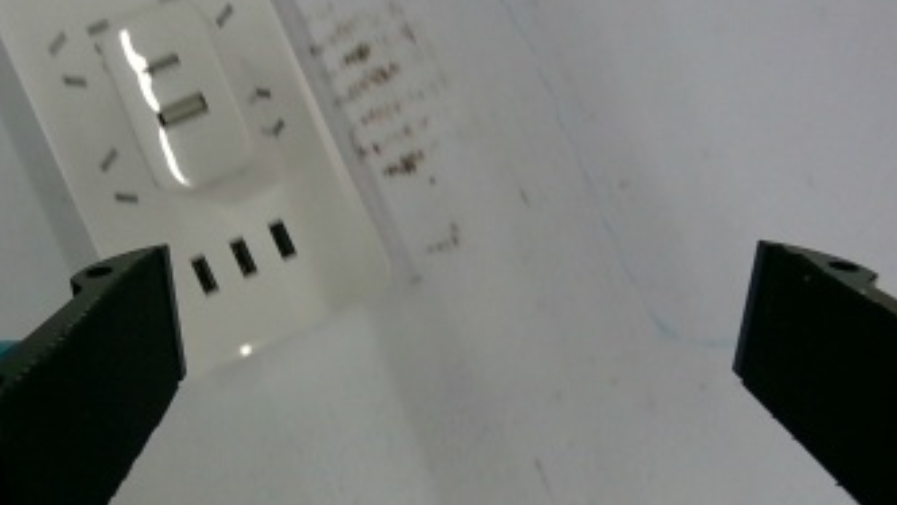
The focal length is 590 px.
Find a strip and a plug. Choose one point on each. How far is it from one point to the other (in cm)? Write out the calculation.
Strip: at (66, 55), depth ≈ 19.2 cm
Plug: at (176, 112), depth ≈ 19.1 cm
Difference in the image plane ≈ 4.1 cm
Depth difference = 19.2 - 19.1 = 0.1 cm
Total distance = √(difference in the image plane² + depth difference²) = √(4.1² + 0.1²) = 4.1 cm
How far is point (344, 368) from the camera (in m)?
0.221
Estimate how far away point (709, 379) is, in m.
0.225
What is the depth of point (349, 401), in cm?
22.1
